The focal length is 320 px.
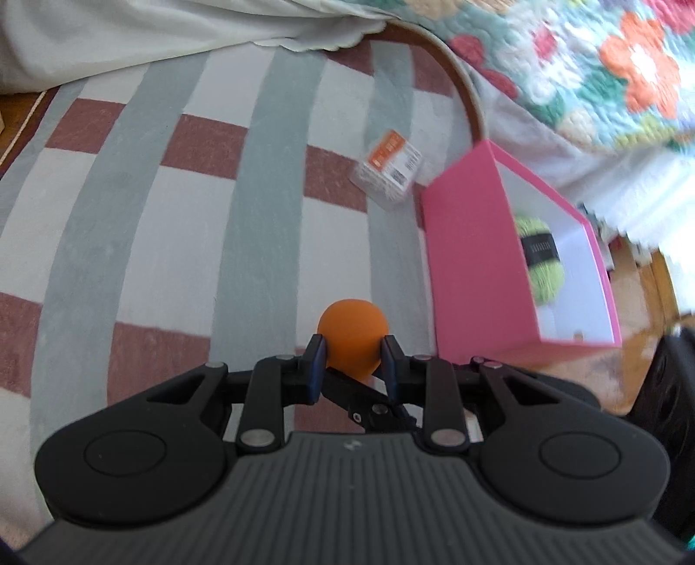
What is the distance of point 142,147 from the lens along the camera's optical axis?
0.761 ft

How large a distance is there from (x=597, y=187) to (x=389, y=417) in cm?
63.0

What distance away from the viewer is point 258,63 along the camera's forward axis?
0.999 ft

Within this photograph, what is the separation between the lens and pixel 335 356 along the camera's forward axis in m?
0.154

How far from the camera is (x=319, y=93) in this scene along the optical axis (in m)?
0.342

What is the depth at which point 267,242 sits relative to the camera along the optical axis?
260mm

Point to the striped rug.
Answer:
(183, 244)

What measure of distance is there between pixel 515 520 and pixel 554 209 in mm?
456

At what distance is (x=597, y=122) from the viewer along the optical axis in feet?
0.993

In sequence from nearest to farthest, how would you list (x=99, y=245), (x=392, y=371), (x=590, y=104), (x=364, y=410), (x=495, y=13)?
(x=392, y=371) < (x=364, y=410) < (x=99, y=245) < (x=495, y=13) < (x=590, y=104)

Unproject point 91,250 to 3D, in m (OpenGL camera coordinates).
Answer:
(-0.193, 0.013, -0.184)

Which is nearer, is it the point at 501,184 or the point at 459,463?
the point at 459,463

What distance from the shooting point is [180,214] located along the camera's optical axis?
231 millimetres

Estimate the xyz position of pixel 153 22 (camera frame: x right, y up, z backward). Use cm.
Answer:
(-20.0, 24.8, -21.0)

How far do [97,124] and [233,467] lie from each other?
0.321 m

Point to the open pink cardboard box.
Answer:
(474, 270)

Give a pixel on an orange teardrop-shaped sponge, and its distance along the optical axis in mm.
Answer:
[353, 337], 155 mm

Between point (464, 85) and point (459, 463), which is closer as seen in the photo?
point (459, 463)

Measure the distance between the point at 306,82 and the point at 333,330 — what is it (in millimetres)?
306

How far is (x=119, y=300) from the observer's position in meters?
0.185
